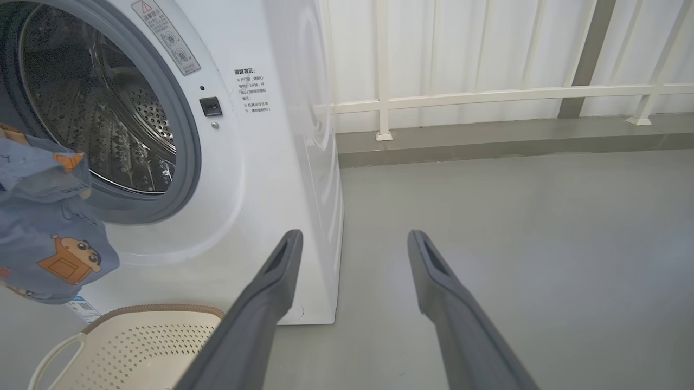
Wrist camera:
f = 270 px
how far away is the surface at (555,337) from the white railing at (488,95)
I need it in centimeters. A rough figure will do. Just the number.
85
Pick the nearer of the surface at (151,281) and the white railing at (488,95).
surface at (151,281)
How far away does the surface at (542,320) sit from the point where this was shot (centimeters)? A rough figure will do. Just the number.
49
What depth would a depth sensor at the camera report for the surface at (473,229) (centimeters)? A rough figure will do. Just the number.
72
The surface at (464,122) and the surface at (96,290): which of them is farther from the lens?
surface at (464,122)
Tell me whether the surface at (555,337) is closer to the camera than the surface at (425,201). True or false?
true
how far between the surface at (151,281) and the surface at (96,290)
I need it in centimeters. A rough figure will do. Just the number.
13
